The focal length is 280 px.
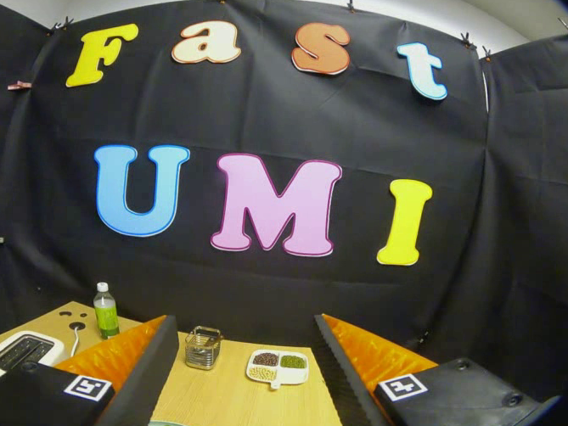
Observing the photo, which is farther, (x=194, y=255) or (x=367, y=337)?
(x=194, y=255)

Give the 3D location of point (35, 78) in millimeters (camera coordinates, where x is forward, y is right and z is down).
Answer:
(685, -1047, -681)

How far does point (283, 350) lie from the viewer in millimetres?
704

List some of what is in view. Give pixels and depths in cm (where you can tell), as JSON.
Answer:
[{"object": "counter", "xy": [244, 420]}, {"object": "bottle", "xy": [105, 311], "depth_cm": 56.6}, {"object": "toaster", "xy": [19, 353]}]

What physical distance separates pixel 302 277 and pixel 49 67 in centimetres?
137.8

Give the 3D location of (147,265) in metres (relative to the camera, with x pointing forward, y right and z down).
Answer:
(0.753, -0.407, 0.183)

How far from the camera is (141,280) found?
0.75m

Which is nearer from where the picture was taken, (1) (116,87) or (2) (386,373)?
(2) (386,373)

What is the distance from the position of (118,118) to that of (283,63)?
559 millimetres

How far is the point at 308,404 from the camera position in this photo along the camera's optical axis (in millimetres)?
469

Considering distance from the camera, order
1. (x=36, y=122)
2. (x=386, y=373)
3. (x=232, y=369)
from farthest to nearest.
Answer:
(x=36, y=122) > (x=232, y=369) > (x=386, y=373)

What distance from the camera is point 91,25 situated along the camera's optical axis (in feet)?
2.27

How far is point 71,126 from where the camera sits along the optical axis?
2.351ft

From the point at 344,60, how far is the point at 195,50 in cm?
48.6

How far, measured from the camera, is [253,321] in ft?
2.54

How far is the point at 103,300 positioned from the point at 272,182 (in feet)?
1.92

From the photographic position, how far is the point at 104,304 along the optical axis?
22.27 inches

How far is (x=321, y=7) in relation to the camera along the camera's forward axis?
29.35 inches
